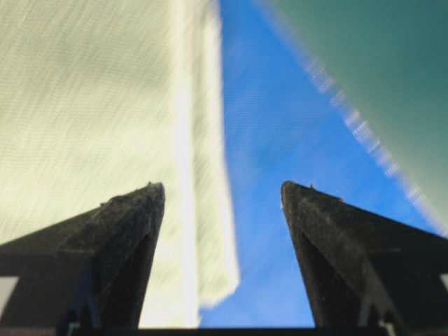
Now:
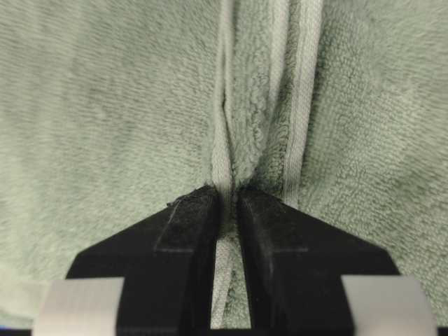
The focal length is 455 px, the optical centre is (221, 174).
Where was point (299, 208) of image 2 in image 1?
moved
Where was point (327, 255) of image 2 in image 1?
on the gripper
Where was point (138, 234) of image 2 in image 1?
on the gripper
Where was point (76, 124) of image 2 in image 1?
out of view
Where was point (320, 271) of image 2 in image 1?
on the gripper
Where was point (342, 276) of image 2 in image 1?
on the gripper
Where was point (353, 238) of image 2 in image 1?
on the gripper
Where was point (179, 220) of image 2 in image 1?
on the gripper
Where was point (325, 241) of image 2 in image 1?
on the gripper
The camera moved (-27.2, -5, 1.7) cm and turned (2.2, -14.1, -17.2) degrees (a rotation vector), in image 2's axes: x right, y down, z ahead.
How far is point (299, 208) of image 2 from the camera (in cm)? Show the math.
In image 1: it moved, so can't triangulate
Estimated depth ≈ 11.9 cm
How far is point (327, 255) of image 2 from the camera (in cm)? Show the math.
In image 1: it moves with the camera, so can't triangulate
Estimated depth ≈ 8.9 cm
